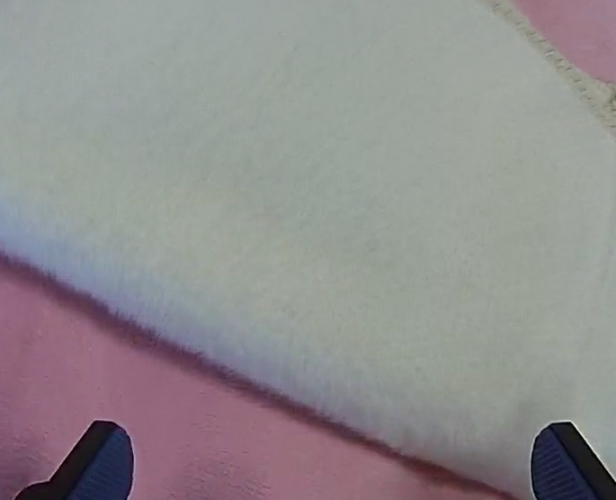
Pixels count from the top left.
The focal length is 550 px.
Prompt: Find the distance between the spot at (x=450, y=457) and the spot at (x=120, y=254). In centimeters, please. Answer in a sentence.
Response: From the spot at (x=450, y=457) to the spot at (x=120, y=254) it is 13 cm.

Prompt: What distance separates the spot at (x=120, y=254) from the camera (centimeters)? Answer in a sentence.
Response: Seen from the camera, the spot at (x=120, y=254) lies at a depth of 15 cm.

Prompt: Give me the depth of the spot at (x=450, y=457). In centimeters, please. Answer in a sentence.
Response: The depth at the spot at (x=450, y=457) is 19 cm.

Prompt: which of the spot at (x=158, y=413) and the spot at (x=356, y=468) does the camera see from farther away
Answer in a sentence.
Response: Comparing the spot at (x=356, y=468) and the spot at (x=158, y=413), the more distant object is the spot at (x=356, y=468).

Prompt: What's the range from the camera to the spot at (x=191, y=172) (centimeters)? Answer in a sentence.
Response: The spot at (x=191, y=172) has a depth from the camera of 16 cm.

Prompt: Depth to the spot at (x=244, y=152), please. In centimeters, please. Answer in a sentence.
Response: The camera is separated from the spot at (x=244, y=152) by 17 cm.

